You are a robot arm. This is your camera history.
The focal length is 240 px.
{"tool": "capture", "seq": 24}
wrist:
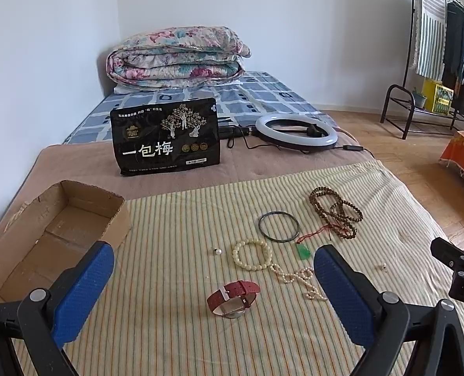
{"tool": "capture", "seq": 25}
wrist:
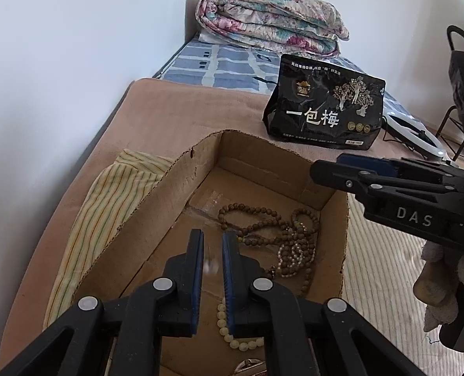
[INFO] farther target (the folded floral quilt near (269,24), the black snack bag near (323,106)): the folded floral quilt
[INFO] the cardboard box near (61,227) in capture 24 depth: 35 centimetres
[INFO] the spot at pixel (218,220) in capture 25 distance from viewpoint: 26 centimetres
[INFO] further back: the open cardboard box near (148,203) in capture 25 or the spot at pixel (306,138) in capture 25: the spot at pixel (306,138) in capture 25
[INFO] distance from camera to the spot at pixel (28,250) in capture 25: 20 centimetres
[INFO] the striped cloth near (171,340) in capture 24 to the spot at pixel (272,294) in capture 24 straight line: 15 centimetres
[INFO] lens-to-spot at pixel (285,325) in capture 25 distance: 6 centimetres
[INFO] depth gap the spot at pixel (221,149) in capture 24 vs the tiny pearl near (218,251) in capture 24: 26 centimetres
